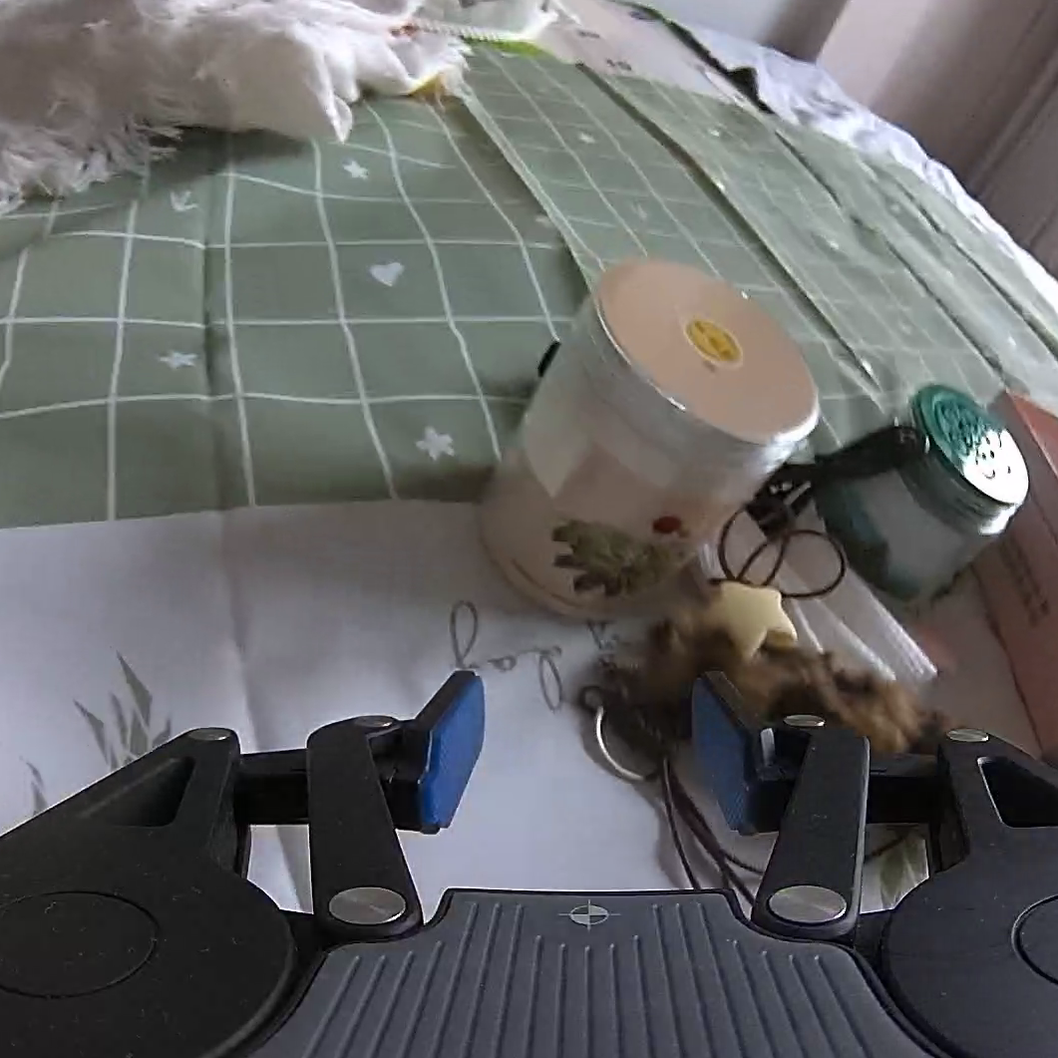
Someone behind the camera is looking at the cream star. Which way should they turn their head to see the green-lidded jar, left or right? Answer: right
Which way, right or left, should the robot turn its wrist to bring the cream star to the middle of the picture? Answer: right
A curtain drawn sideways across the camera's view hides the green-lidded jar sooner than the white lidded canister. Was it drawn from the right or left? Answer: right
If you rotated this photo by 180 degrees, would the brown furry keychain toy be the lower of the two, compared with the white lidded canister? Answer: no
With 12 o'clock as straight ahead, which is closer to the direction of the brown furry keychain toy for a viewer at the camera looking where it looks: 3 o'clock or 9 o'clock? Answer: 3 o'clock
